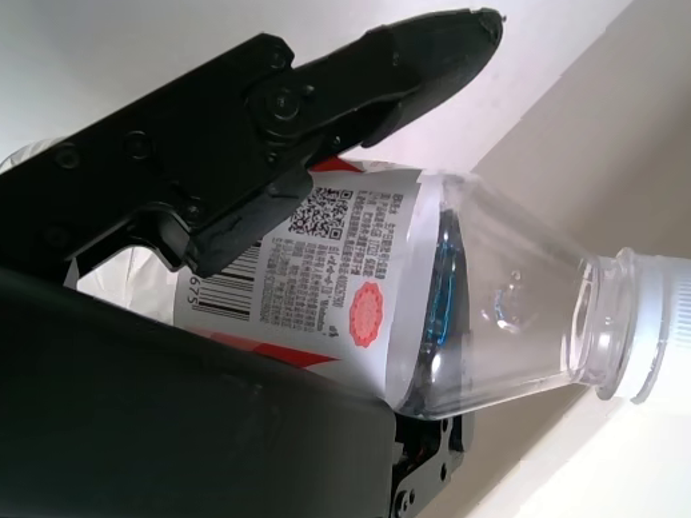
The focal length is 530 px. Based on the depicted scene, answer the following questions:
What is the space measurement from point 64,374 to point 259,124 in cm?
4.5

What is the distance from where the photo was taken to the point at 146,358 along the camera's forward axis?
60 mm

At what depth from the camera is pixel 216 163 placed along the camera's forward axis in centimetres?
7.9

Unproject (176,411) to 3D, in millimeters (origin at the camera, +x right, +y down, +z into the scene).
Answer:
(-20, 18, 62)

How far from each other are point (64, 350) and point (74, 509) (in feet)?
0.053

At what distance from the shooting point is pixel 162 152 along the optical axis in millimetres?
77

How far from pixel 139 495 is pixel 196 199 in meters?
0.040

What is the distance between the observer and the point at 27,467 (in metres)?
0.051

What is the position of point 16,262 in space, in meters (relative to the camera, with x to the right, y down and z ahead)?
(-0.042, 0.000, 0.068)

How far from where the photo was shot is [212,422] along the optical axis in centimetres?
6.5

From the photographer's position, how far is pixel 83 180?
7.2 centimetres

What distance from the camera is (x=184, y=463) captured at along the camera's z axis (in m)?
0.062

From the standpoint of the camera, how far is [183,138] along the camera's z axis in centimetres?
7.8

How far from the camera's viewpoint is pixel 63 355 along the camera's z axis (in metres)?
0.054

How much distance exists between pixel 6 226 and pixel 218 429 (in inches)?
1.49

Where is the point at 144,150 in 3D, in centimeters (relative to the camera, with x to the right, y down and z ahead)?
(-2.9, -1.6, 7.6)
